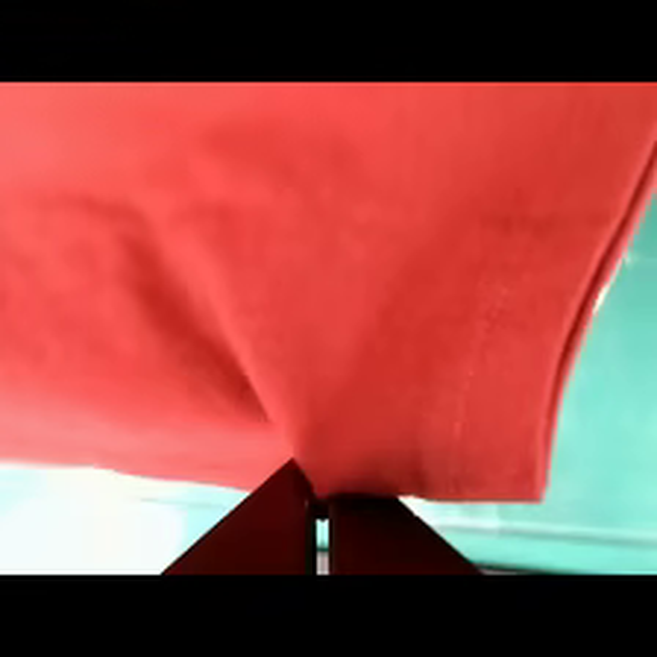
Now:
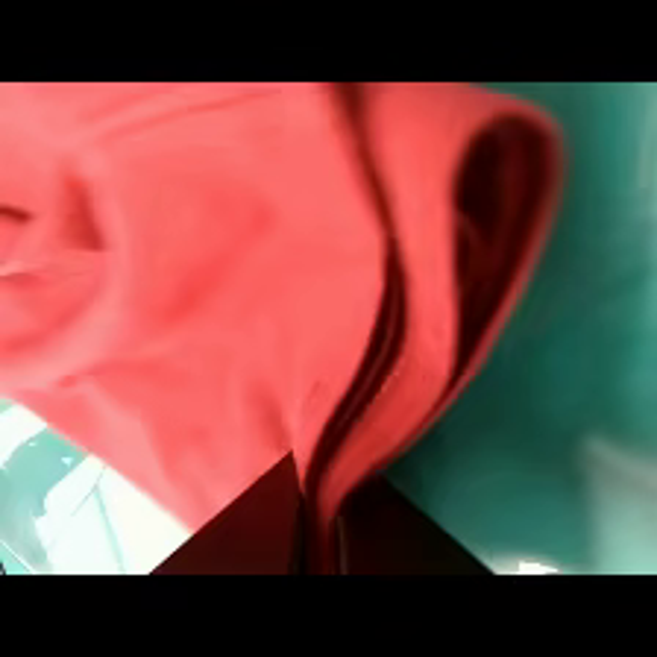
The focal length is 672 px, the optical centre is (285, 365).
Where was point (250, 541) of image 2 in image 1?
on the gripper
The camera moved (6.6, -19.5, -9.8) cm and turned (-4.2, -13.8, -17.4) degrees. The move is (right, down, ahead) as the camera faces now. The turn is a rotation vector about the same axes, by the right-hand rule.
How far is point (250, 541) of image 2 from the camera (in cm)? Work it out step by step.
Match in image 1: it moves with the camera, so can't triangulate
Depth by eye ~ 11.4 cm
